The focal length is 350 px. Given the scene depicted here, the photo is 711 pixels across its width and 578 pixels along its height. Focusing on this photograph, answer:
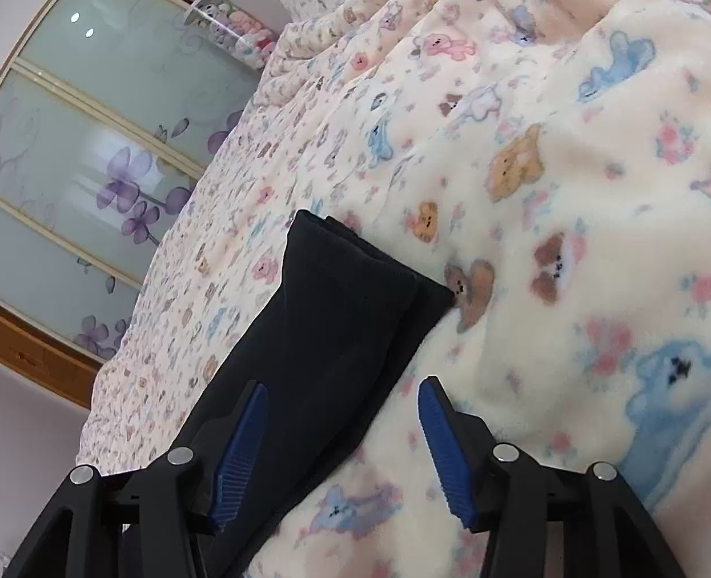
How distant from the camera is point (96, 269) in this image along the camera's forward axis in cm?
188.4

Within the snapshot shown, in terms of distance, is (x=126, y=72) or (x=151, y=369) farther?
(x=126, y=72)

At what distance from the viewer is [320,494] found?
152 mm

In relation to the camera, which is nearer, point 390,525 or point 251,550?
point 390,525

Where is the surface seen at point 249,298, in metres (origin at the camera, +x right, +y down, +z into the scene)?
(-0.104, 0.009, 0.336)

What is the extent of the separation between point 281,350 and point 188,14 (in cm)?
210.4

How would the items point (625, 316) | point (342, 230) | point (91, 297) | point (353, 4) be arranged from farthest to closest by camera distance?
point (91, 297) → point (353, 4) → point (342, 230) → point (625, 316)

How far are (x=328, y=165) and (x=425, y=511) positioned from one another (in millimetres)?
299

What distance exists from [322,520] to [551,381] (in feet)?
0.39

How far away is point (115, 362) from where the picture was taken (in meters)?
1.06

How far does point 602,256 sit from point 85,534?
139mm

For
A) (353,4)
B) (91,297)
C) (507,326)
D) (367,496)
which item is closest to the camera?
(507,326)

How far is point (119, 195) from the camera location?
1.78 m

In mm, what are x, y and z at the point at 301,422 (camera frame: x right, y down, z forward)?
(-27, 69, 171)

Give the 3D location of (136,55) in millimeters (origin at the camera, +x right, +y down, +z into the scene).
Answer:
(-1299, -1427, 1467)

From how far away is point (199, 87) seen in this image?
1730mm

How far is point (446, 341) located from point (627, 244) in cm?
9.0

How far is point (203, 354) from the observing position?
382 millimetres

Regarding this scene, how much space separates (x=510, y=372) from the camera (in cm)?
10.3

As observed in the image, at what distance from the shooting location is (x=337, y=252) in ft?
0.63

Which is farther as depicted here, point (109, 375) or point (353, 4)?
point (109, 375)

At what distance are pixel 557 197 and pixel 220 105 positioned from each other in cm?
223.5

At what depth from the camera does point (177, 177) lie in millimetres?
1910
